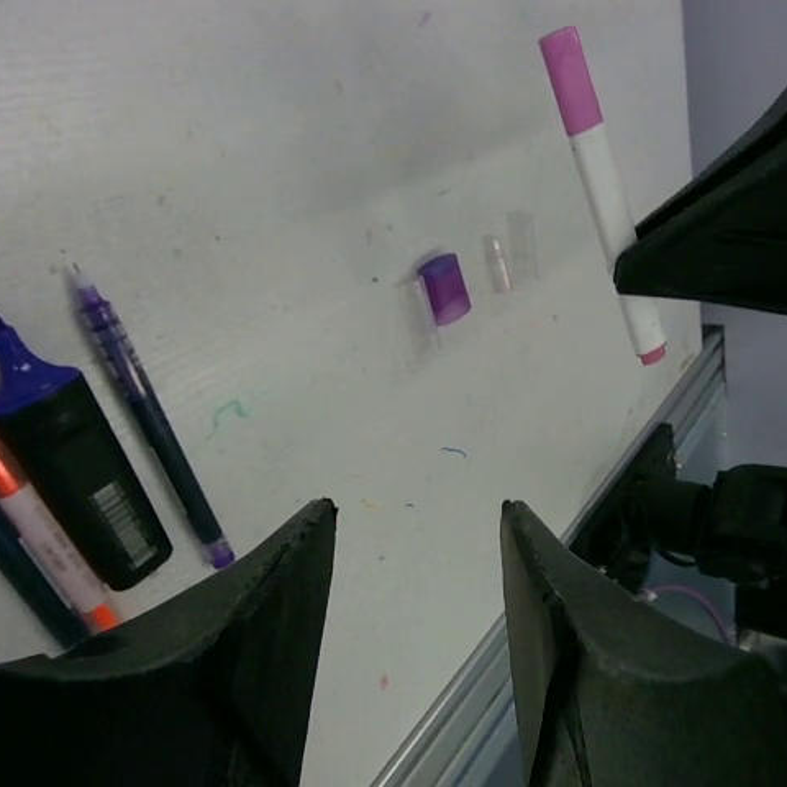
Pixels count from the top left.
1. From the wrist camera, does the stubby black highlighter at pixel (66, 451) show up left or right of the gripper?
Compared with the jaws, the stubby black highlighter at pixel (66, 451) is off to the left.
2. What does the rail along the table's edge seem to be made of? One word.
Metal
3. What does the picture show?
Two dark gripper fingers reach over a marked white table with pens, markers and a small purple cap on it, while another black gripper tip is by a pink and white marker at the right.
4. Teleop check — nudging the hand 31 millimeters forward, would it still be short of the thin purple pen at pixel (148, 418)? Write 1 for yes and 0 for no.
1
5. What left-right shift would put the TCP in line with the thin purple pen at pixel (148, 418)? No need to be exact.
With respect to the gripper tips, the lateral displacement of the thin purple pen at pixel (148, 418) is 98 millimeters to the left.
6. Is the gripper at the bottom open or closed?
It's open.
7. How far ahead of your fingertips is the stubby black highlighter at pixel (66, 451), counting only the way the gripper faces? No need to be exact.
The fingertips would draw level with the stubby black highlighter at pixel (66, 451) after a forward move of 35 millimeters.
